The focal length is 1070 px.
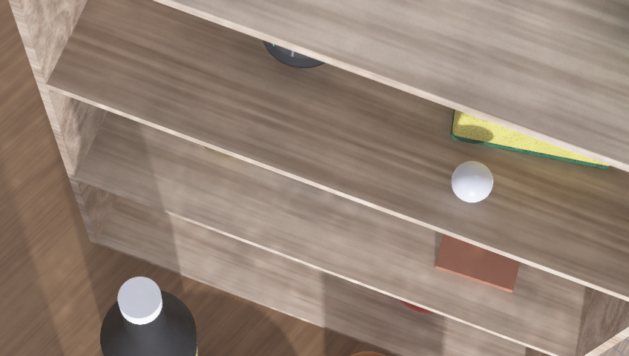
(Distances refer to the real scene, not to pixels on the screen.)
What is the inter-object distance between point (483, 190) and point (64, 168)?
530 millimetres

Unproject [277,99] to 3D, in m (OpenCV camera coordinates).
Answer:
(-0.026, -0.055, 0.744)

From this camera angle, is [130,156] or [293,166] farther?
[130,156]

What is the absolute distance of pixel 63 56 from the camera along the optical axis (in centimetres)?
74.1

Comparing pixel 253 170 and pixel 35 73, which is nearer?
pixel 35 73

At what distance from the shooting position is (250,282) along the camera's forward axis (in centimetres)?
105.5

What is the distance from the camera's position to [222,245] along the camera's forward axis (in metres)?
1.067

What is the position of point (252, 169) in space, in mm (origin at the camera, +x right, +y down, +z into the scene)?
(-53, -7, 911)

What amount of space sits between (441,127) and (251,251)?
37.0cm

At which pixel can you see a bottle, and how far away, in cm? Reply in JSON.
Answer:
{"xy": [147, 322], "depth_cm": 75.2}

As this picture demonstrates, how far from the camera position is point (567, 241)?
724mm

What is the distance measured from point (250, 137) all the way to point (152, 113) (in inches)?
2.72

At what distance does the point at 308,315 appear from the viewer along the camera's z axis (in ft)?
3.439

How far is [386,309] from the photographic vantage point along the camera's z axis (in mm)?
1057

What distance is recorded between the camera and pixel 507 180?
73.7 cm

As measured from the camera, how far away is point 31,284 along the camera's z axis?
1.042 m

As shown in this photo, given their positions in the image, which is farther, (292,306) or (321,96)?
(292,306)

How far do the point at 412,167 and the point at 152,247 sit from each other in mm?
405
